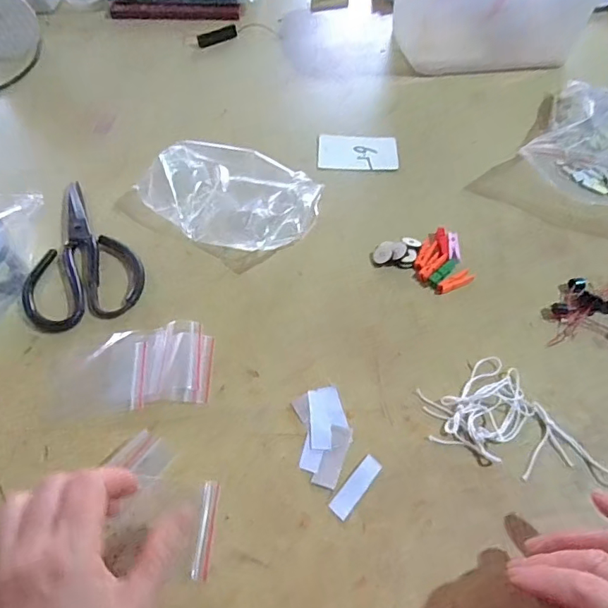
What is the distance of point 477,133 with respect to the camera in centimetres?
58.7

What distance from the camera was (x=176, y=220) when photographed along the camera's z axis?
48.5 centimetres

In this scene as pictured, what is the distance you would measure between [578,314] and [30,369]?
0.470 metres

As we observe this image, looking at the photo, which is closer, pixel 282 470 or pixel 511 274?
pixel 282 470

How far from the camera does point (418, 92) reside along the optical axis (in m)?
0.645

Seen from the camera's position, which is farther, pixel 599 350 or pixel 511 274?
pixel 511 274

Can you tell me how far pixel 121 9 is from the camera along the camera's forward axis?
759mm

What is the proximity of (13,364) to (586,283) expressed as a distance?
19.76 inches

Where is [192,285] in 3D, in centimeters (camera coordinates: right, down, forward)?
(-10.2, -1.7, 44.9)

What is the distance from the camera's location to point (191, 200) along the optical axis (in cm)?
48.4

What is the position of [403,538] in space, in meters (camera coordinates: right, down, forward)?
(0.066, 0.157, 0.326)

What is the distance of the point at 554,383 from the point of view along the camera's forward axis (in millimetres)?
395

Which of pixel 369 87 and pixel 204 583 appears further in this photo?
pixel 369 87

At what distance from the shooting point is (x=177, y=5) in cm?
76.3

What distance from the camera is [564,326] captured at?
0.425 metres

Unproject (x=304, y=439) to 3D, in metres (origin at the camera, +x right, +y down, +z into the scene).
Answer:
(0.000, 0.101, 0.364)

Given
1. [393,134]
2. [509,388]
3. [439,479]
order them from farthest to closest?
[393,134]
[509,388]
[439,479]

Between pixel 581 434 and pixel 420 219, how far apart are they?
0.245m

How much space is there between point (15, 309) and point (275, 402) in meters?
0.248

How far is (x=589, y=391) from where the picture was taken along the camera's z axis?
392 millimetres

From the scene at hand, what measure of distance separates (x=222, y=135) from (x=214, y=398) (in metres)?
0.348

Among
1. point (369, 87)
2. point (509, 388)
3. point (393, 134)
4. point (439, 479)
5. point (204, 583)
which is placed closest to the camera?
point (204, 583)

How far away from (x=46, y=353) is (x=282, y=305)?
20.3 centimetres
